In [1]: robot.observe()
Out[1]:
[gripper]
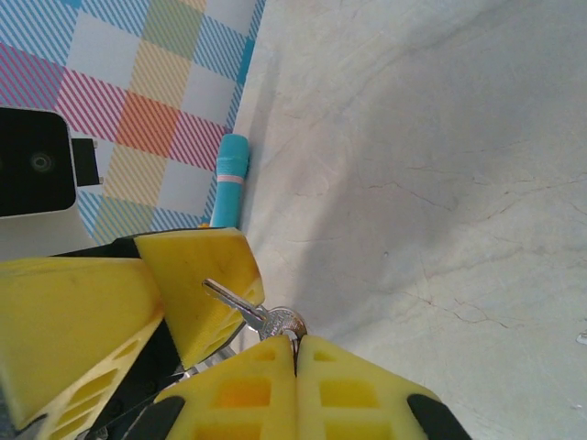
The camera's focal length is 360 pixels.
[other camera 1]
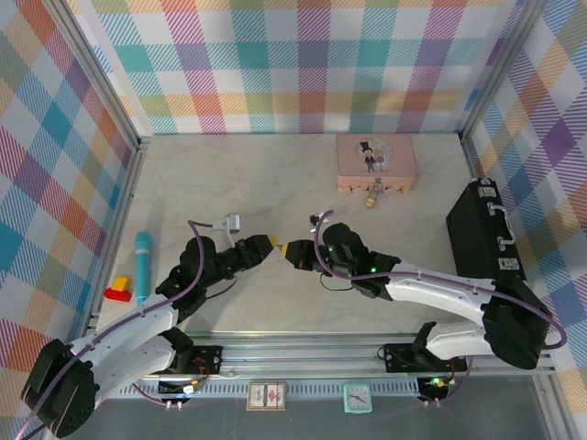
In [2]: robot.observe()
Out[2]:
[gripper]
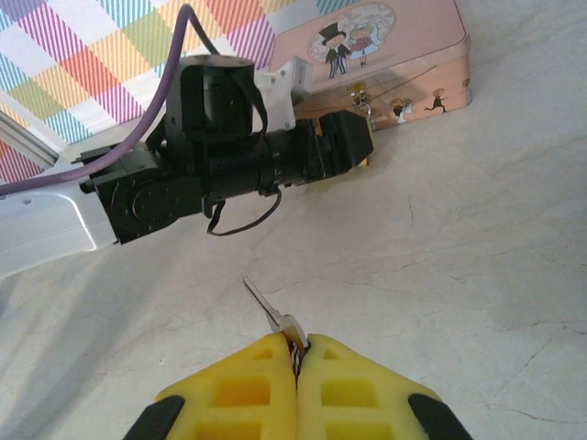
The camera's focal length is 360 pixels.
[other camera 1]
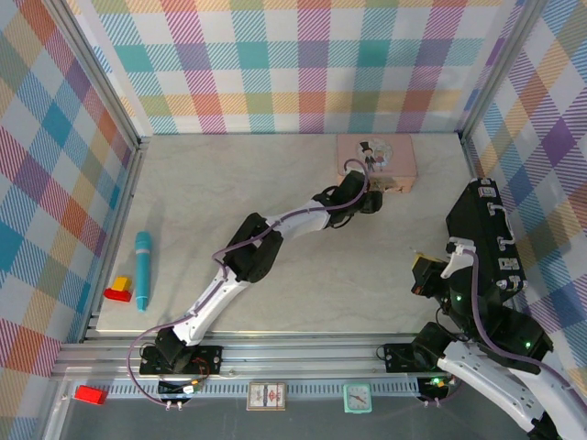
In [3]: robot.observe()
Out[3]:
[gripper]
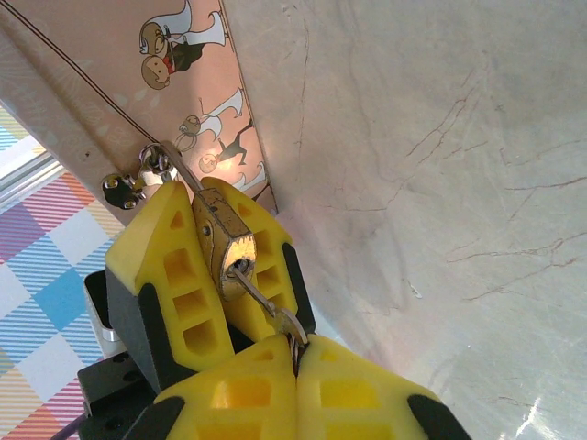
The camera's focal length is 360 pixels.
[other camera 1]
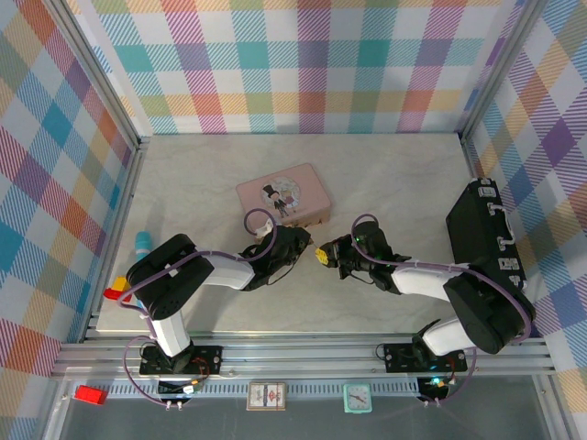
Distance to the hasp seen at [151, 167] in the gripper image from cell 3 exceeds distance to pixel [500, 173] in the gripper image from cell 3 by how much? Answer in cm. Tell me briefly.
5.8 centimetres farther.
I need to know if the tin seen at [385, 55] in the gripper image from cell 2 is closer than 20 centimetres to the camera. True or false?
false
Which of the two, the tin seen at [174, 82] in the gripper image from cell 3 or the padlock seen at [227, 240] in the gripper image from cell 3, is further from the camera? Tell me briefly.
The tin is the more distant one.
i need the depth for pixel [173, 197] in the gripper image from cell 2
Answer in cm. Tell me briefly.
I'd say 28.3 centimetres.
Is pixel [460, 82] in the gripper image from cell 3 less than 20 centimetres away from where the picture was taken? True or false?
true
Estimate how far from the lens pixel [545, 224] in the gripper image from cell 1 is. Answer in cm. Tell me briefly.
Roughly 20.4 centimetres.
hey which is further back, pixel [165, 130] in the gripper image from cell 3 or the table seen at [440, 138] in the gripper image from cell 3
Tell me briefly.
It would be pixel [165, 130] in the gripper image from cell 3.
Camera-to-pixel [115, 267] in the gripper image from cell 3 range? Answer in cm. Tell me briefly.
11.6 centimetres.
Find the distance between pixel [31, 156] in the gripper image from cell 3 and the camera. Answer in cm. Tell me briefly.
I'd estimate 71.3 centimetres.
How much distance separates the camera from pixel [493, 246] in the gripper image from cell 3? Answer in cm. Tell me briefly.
11.3 centimetres or so.
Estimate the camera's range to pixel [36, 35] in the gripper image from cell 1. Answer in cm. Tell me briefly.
It's 50.6 centimetres away.
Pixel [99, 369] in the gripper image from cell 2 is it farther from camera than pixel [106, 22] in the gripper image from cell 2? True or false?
false
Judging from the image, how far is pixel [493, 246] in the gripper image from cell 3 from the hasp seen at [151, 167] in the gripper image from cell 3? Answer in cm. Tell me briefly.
I'd say 13.1 centimetres.
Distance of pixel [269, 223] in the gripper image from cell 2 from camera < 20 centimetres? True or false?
false
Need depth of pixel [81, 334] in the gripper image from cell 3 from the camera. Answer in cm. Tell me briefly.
The camera is 67.9 centimetres from pixel [81, 334] in the gripper image from cell 3.
